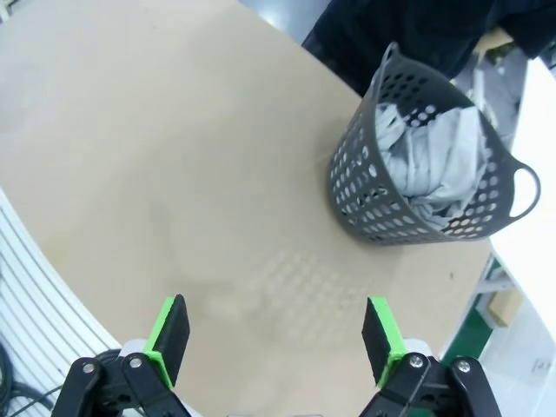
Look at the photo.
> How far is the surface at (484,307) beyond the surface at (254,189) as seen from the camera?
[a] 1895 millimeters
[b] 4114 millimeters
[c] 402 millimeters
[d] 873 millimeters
d
